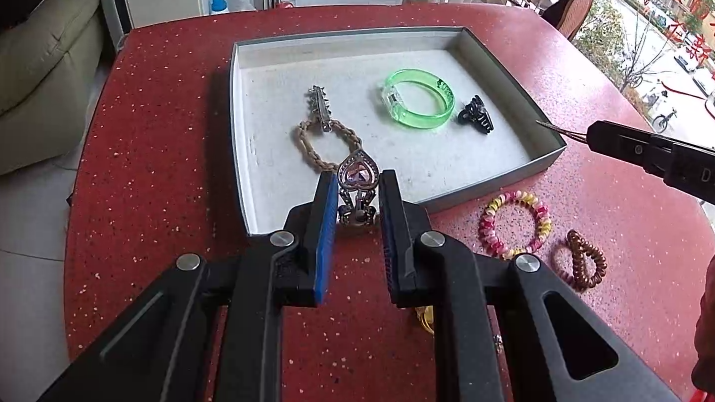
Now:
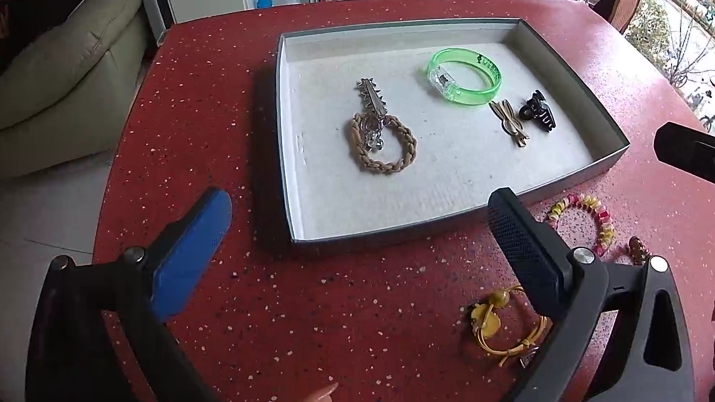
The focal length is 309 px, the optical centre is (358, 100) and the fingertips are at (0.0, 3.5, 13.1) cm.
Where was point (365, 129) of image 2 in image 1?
[313, 132]
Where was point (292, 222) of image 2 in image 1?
[247, 218]
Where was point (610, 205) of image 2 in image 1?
[548, 201]
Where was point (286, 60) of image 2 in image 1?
[239, 67]
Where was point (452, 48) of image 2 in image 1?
[398, 56]
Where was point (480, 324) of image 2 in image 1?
[423, 309]
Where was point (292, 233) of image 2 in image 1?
[247, 228]
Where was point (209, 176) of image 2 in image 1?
[169, 178]
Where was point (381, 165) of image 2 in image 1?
[328, 164]
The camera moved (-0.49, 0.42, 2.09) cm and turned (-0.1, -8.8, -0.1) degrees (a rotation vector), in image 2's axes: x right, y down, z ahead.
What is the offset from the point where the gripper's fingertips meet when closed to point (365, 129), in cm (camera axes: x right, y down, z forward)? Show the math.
Same point in image 1: (313, 132)
Lens distortion: small
Without the rotation = (313, 132) rotated by (0.1, 8.8, 0.1) degrees = (361, 131)
Disparity in x = 361 − 365 = -4 px, too small to triangulate
Estimated depth ≈ 24.8 cm
Right of the camera = (x − centre x) × depth ÷ focal length = (365 − 358) × 24.8 ÷ 309 = 0.6 cm
Down from the camera = (y − centre y) × depth ÷ focal length = (129 − 100) × 24.8 ÷ 309 = 2.3 cm
Offset = (right, down, depth) − fingertips = (0.6, 2.3, 24.8) − (0.0, 3.5, 13.1) = (0.6, -1.2, 11.7) cm
Between the fingers? no
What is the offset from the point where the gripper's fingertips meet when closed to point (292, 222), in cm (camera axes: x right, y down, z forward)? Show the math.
Same point in image 1: (247, 218)
Lens distortion: too large to triangulate
Estimated depth ≈ 16.4 cm
Right of the camera ≈ -3.8 cm
Down from the camera ≈ 7.0 cm
Offset = (right, down, depth) − fingertips = (-3.8, 7.0, 16.4) − (0.0, 3.5, 13.1) = (-3.8, 3.5, 3.3) cm
Between the fingers? no
